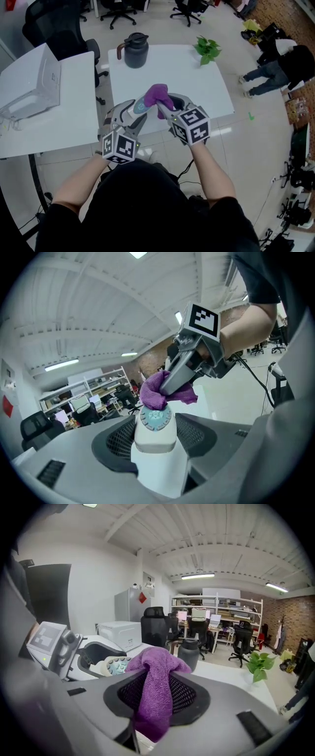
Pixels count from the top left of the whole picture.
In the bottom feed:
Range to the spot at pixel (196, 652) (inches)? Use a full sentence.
The spot at pixel (196, 652) is at a depth of 15.2 in.
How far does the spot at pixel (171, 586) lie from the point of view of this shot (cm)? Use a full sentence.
The spot at pixel (171, 586) is at a depth of 331.2 cm.
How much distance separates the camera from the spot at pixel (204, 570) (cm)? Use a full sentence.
The spot at pixel (204, 570) lies at roughly 214.4 cm from the camera.
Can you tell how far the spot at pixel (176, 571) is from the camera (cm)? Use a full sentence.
The camera sees the spot at pixel (176, 571) at a depth of 256.8 cm.
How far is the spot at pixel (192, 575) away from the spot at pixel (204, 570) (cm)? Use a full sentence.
A string stretched from the spot at pixel (192, 575) to the spot at pixel (204, 570) would measure 78.2 cm.
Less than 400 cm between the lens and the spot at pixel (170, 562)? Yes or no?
yes
